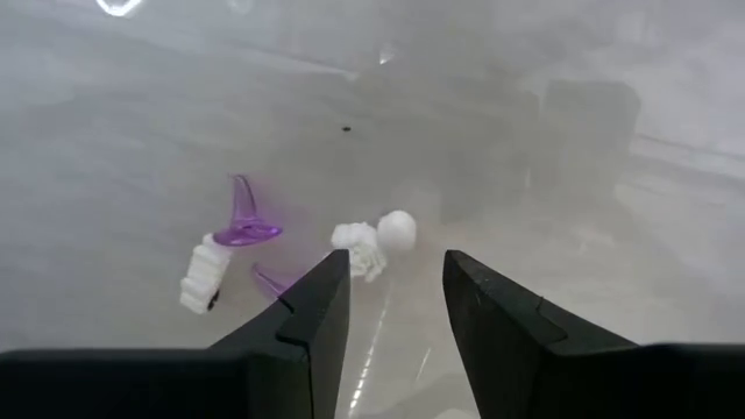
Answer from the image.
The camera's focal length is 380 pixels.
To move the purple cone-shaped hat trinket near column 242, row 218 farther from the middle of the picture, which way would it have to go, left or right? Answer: left
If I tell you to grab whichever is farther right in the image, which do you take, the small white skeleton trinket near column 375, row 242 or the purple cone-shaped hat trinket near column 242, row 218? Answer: the small white skeleton trinket
